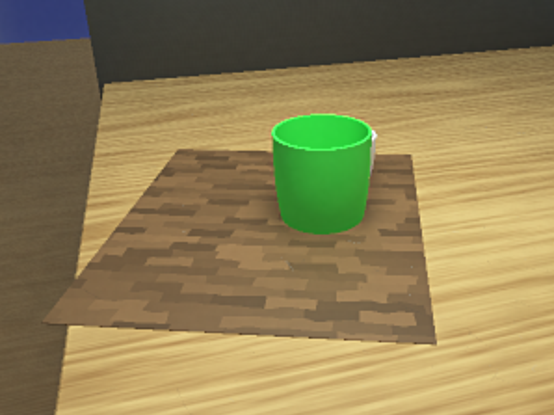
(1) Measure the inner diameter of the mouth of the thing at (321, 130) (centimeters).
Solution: 9.6 centimeters
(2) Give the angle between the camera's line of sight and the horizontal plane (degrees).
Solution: 28 degrees
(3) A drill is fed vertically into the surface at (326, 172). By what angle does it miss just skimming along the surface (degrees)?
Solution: 1 degree
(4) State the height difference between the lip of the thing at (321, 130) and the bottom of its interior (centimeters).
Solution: 9.2 centimeters
